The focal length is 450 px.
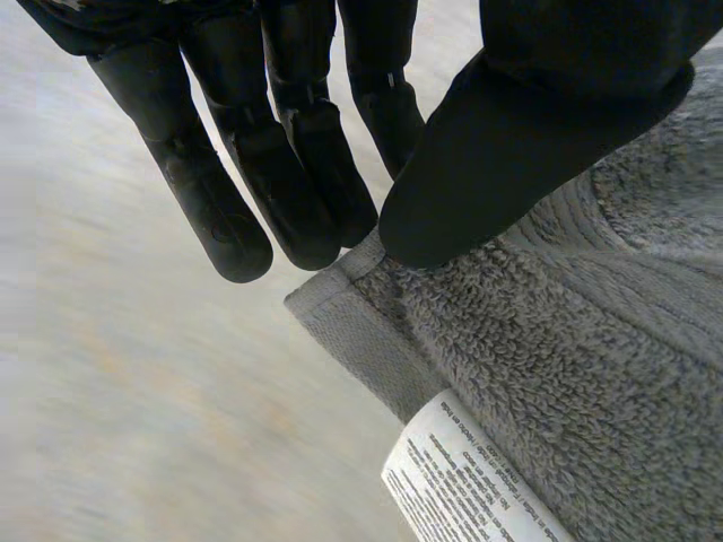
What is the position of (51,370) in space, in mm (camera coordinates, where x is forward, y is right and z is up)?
(480, -340, -105)

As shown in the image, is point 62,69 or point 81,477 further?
point 62,69

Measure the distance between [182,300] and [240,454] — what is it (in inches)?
7.08

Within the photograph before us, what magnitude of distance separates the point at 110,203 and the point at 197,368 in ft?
0.79

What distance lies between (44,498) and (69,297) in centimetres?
20.9

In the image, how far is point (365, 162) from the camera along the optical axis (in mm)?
548

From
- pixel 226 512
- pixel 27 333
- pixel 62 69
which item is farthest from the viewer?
pixel 62 69

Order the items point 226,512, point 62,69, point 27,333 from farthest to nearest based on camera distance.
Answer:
point 62,69 → point 27,333 → point 226,512

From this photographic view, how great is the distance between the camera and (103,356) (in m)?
0.48

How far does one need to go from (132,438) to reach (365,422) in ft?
0.79

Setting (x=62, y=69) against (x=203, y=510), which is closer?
(x=203, y=510)

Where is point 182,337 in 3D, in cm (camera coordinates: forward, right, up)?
(48.5, -19.8, -6.8)

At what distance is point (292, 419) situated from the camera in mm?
452

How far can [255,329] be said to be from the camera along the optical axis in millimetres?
485

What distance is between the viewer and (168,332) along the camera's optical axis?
48.7 cm

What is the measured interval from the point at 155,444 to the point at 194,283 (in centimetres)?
17.3

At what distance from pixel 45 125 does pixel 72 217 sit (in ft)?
0.50

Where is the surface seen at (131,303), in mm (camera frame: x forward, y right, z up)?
(501, -262, -32)

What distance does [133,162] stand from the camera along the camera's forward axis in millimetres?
562

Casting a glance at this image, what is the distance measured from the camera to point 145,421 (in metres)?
0.46

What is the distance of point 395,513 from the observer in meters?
0.42

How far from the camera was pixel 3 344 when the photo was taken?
1.613 ft

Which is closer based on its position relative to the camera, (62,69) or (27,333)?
(27,333)
